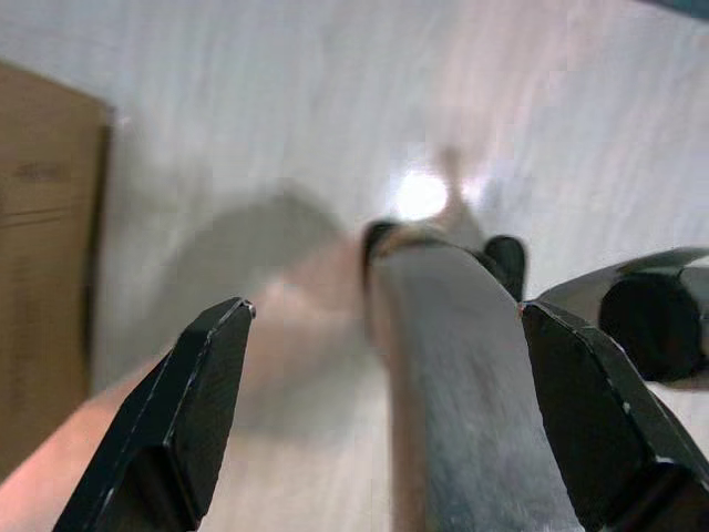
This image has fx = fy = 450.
Q1. Are the camera and the spot at (151, 298) separated by more than 900 millimeters?
A1. no

Q2. Are the camera and the spot at (198, 484) separated by more than 60 millimeters?
A2. yes

Q3. Are the camera and the spot at (315, 20) separated by more than 1000 millimeters?
A3. no

